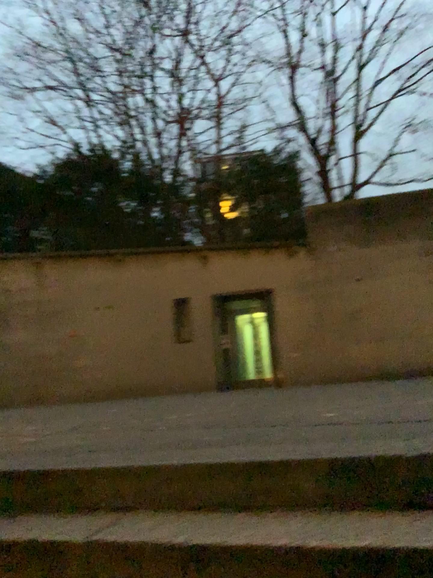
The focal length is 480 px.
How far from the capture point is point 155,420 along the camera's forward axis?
409 centimetres

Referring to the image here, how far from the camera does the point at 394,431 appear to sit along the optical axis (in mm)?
1756

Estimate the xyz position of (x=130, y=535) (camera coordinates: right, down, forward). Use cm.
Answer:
(-27, 79, 151)

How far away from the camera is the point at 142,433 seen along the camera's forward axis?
137 inches

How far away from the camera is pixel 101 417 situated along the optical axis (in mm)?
4531

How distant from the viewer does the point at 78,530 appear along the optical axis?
1.58 metres

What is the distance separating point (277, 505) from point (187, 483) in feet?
1.11

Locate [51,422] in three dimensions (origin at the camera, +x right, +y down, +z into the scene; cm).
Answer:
(-150, 127, 441)

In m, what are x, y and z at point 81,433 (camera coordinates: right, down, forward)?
(-1.09, 1.23, 3.93)

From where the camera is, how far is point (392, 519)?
1.35m

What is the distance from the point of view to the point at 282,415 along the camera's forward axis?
4.00 metres

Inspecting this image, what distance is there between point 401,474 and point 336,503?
0.23 m

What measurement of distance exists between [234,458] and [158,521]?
35 cm

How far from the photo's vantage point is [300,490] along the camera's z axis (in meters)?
1.60

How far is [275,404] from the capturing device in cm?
434
